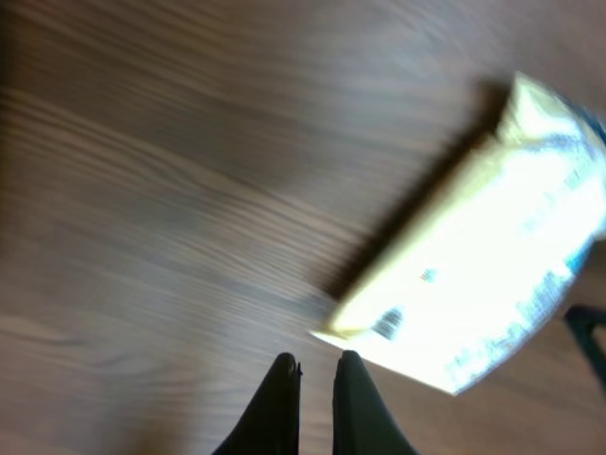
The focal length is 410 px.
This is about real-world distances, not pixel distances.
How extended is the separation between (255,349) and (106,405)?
0.440 feet

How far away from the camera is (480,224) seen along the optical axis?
0.233m

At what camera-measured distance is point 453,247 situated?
23.9 cm

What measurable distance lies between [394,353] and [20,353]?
0.277m

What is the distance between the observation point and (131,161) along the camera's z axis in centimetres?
25.5

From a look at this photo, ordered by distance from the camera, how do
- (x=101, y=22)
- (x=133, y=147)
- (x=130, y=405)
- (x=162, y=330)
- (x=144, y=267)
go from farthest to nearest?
1. (x=130, y=405)
2. (x=162, y=330)
3. (x=144, y=267)
4. (x=133, y=147)
5. (x=101, y=22)

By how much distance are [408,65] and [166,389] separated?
0.970ft

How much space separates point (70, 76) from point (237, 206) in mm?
121

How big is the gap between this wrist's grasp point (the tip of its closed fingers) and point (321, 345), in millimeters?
227

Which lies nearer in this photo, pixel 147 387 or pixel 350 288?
pixel 350 288

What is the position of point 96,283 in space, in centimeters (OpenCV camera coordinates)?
(-14.5, 3.9, 28.8)

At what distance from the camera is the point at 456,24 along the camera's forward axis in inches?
8.97

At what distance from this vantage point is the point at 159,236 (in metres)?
0.275

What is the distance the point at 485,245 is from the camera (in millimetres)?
237

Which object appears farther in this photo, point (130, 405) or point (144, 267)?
point (130, 405)

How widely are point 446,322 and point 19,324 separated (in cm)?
30.2

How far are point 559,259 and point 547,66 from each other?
0.114m

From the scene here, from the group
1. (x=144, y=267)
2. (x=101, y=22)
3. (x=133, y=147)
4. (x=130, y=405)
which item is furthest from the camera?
(x=130, y=405)

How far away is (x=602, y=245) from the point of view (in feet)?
0.938

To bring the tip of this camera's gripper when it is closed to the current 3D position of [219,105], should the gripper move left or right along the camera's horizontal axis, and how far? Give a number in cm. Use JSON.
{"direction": "left", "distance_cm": 5.0}

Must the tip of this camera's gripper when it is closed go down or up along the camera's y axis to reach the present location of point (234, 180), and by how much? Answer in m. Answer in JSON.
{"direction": "up", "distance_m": 0.064}

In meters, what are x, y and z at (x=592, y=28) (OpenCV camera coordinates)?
(0.166, -0.114, 0.230)

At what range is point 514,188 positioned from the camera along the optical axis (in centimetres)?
22.2

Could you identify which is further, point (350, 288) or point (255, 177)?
point (350, 288)

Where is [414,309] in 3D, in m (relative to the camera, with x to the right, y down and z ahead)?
(0.071, 0.051, 0.258)

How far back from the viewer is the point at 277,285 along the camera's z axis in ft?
0.959

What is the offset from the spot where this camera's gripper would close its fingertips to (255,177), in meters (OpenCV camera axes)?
(-0.031, -0.065, 0.165)
